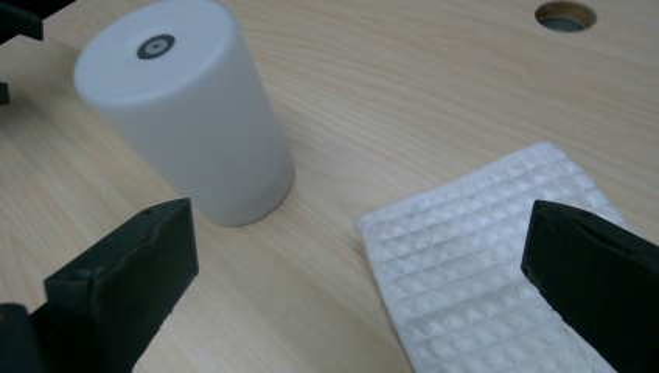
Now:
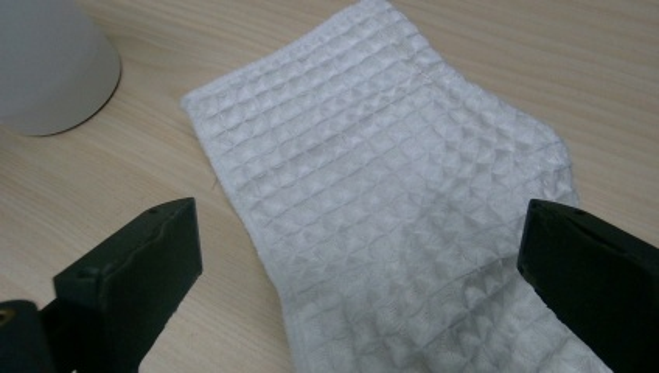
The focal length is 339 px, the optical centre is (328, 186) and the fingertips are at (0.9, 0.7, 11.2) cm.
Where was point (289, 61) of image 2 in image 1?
[458, 195]
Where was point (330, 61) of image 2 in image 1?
[499, 202]
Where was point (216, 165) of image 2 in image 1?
[384, 291]
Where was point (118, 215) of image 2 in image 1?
[287, 319]
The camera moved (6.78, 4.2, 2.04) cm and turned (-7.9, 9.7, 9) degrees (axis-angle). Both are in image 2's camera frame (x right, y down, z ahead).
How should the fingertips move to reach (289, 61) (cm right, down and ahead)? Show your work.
In image 1: (458, 195)
Lens distortion: small
Without the rotation = (458, 195) rotated by (7.9, -9.7, -9) degrees = (393, 134)
Disparity in x = 393 − 289 = 104 px
Pixels from centre = 393 − 328 = 65 px
Depth = (focal length × move right − pixels from centre × move ahead) / disparity = (339 × 6.78 − 65 × 2.04) / 104 = (2298.42 − 132.6) / 104 = 2165.82 / 104 = 20.8 cm
Right of the camera = (x − centre x) × depth / focal length = (289 − 328) × 20.8 / 339 = -2.4 cm
Down from the camera = (y − centre y) × depth / focal length = (61 − 186) × 20.8 / 339 = -7.7 cm
From the fingertips = (right, down, depth) − fingertips = (-2.4, -7.7, 20.8) − (0.9, 0.7, 11.2) = (-3.3, -8.4, 9.6) cm
Between the fingers? no
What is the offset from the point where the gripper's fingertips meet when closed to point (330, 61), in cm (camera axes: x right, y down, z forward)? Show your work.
In image 1: (499, 202)
Lens distortion: small
Without the rotation = (499, 202) rotated by (7.9, -9.7, -9) degrees = (430, 135)
Disparity in x = 430 − 330 = 100 px
Pixels from centre = 430 − 328 = 102 px
Depth = (focal length × move right − pixels from centre × move ahead) / disparity = (339 × 6.78 − 102 × 2.04) / 100 = (2298.42 − 208.08) / 100 = 2090.34 / 100 = 20.9 cm
Right of the camera = (x − centre x) × depth / focal length = (330 − 328) × 20.9 / 339 = 0.1 cm
Down from the camera = (y − centre y) × depth / focal length = (61 − 186) × 20.9 / 339 = -7.7 cm
From the fingertips = (right, down, depth) − fingertips = (0.1, -7.7, 20.9) − (0.9, 0.7, 11.2) = (-0.8, -8.4, 9.7) cm
Between the fingers? no
